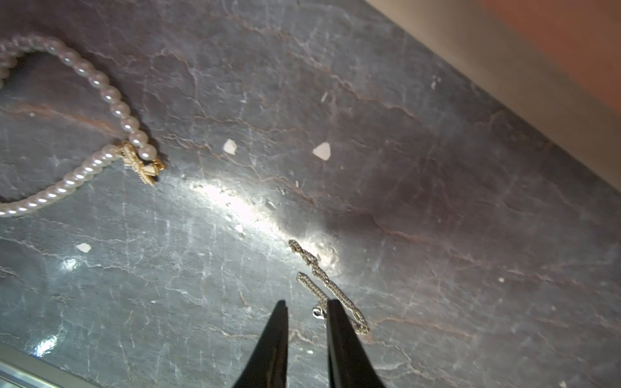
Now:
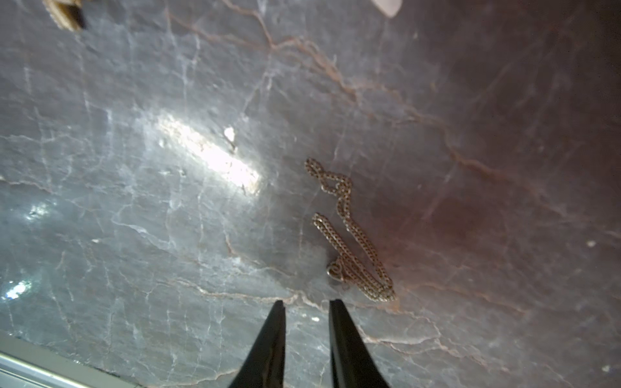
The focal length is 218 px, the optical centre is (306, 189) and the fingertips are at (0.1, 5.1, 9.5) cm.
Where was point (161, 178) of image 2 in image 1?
[198, 258]
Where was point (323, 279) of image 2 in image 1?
[311, 320]
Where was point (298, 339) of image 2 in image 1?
[299, 370]
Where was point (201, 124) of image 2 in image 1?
[222, 224]
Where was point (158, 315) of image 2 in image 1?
[194, 355]
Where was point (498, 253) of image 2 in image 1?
[434, 291]
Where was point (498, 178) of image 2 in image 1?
[417, 241]
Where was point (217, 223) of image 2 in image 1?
[234, 284]
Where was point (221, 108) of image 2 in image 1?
[234, 214]
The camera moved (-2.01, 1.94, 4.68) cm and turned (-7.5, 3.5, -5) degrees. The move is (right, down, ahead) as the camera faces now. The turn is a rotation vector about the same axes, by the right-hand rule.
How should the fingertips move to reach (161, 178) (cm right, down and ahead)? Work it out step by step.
Same point in image 1: (198, 258)
Lens distortion: small, but non-square pixels can throw off triangulation
Estimated depth ≈ 8.6 cm
Right of the camera = (x - centre x) · depth / focal length = (161 - 306) · 8.6 / 218 = -5.7 cm
Down from the camera = (y - centre y) · depth / focal length = (178 - 189) · 8.6 / 218 = -0.4 cm
Offset = (right, down, depth) - fingertips = (-5.7, -0.4, 8.6) - (0.1, 5.1, 9.5) = (-5.8, -5.5, -0.9) cm
Between the fingers? no
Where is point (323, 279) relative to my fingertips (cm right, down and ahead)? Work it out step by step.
Same point in image 1: (311, 320)
Lens distortion: small
Without the rotation = (311, 320) rotated by (7.5, -3.5, 5) degrees = (288, 283)
Shift in x = 288 - 323 = -35 px
Pixels from centre = 288 - 306 = -18 px
Depth = (focal length · move right - pixels from centre · move ahead) / shift = (218 · (-2.01) - (-18) · 4.68) / (-35) = (-438.18 - (-84.24)) / (-35) = -353.94 / (-35) = 10.1 cm
Right of the camera ≈ 0.8 cm
Down from the camera ≈ 3.9 cm
Offset = (right, down, depth) - fingertips = (0.8, 3.9, 10.1) - (0.1, 5.1, 9.5) = (0.7, -1.2, 0.6) cm
Between the fingers? maybe
